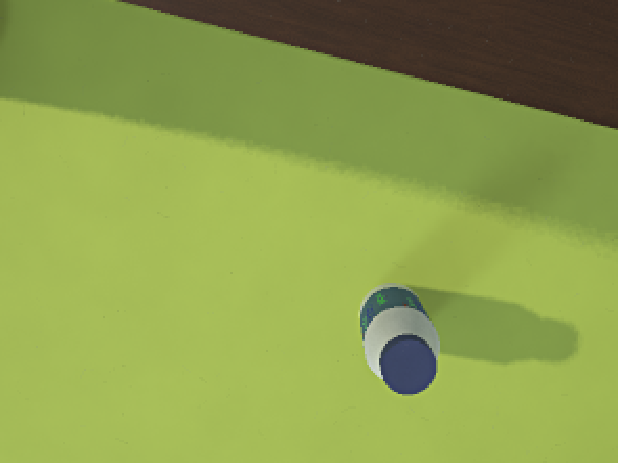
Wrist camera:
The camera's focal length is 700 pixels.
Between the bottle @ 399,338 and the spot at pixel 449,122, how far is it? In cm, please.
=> 17.1 centimetres.
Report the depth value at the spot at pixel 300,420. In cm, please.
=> 50.1 centimetres.
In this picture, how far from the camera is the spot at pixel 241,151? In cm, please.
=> 48.0 centimetres.
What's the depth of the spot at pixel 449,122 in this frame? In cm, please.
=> 47.1 centimetres.
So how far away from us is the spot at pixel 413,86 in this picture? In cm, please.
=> 47.0 centimetres.
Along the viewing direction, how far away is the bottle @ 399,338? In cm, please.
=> 37.4 centimetres.
